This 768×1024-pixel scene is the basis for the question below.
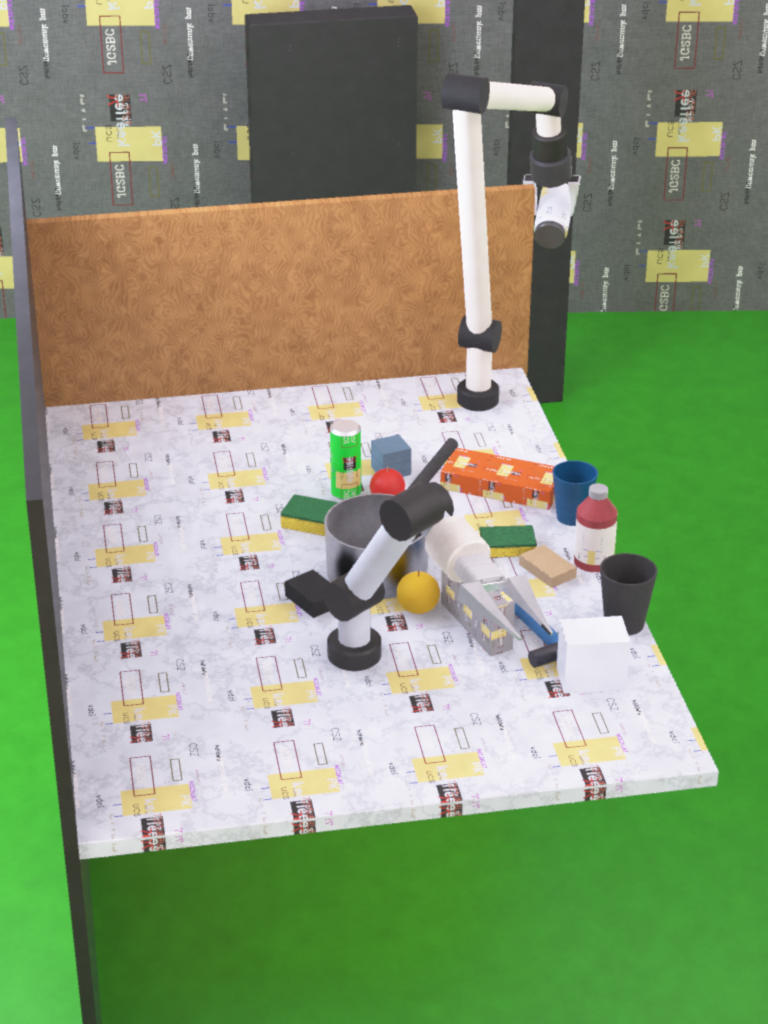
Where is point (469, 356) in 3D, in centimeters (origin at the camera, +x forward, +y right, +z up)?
(376.1, 15.6, 28.4)

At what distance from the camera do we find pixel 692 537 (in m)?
5.09

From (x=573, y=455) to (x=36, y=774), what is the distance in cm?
179.3

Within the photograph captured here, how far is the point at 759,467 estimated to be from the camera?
17.611ft

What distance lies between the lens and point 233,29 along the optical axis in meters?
5.62

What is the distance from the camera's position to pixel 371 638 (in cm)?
313.8

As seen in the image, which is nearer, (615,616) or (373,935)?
(615,616)

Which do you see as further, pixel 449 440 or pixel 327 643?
pixel 449 440

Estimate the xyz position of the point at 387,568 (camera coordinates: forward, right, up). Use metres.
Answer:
(2.997, 0.005, -0.082)

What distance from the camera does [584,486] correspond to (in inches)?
134.55

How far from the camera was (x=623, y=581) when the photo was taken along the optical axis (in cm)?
323.0

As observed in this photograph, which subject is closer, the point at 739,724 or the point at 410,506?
the point at 410,506

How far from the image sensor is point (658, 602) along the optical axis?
15.911ft

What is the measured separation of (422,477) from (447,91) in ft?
2.08

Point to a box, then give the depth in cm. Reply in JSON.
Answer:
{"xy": [307, 592], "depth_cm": 325.0}

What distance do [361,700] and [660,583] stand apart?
6.497 ft

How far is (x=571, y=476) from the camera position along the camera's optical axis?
3.48 m

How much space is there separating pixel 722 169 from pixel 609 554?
2812 millimetres
